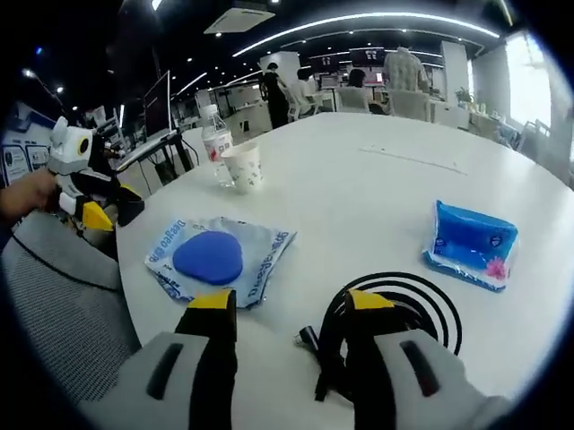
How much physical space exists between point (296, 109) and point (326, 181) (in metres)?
2.77

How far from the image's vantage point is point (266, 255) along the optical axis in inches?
7.89

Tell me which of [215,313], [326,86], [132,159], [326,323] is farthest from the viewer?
[326,86]

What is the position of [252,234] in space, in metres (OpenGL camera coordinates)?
(-0.048, -0.029, -0.237)

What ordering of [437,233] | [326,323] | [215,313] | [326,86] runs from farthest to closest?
[326,86] → [437,233] → [326,323] → [215,313]

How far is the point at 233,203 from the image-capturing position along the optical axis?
12.96 inches

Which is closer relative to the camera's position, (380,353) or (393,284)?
(380,353)

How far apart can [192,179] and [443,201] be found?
0.59m

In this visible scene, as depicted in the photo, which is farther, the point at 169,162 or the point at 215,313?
the point at 169,162

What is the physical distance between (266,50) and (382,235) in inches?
240.38

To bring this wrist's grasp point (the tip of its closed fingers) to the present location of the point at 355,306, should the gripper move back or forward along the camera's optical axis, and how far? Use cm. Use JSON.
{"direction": "back", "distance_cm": 4.2}

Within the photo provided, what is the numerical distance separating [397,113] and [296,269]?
207.2 centimetres

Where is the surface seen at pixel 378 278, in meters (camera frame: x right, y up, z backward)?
(0.087, -0.066, -0.163)

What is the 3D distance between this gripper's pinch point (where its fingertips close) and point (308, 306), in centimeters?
4.4

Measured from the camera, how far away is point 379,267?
17.6cm

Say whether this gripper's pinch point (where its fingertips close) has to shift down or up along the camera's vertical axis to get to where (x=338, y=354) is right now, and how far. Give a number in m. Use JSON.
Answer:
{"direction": "down", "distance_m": 0.051}

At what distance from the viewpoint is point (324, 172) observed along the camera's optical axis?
36.7 cm

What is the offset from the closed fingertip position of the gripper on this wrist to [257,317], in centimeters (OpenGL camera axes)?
(-4.1, -4.4, -2.8)

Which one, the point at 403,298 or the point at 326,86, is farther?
the point at 326,86

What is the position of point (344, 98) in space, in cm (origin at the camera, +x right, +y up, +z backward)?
(74.7, 154.1, -218.6)

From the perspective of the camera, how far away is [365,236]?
0.21m

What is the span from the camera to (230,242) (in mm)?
230

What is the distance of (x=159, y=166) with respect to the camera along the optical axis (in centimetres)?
148.6

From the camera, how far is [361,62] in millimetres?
2206

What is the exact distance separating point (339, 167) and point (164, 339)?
0.39m

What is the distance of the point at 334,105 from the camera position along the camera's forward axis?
312.3 cm

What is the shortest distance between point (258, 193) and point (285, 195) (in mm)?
57
